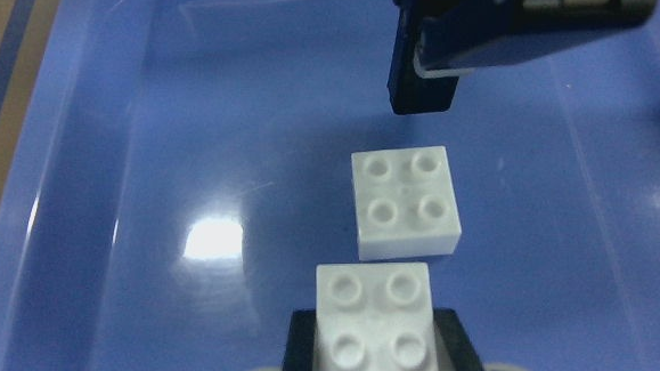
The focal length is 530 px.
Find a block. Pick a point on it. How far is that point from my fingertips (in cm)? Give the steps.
Where the fingertips would meet: pixel (373, 343), depth ≈ 16.0 cm
Block: pixel (406, 209), depth ≈ 16.8 cm
Ahead = object depth - fingertip depth = 16.8 - 16.0 = 0.8 cm
Right of the fingertips ≈ 1.1 cm
Down from the fingertips ≈ -3.9 cm
Straight-line distance = √(ahead² + right² + down²) = √(0.8² + 1.1² + (-3.9)²) = 4.1 cm
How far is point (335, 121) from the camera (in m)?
0.210
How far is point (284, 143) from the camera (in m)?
0.206
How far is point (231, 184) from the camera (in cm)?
19.8
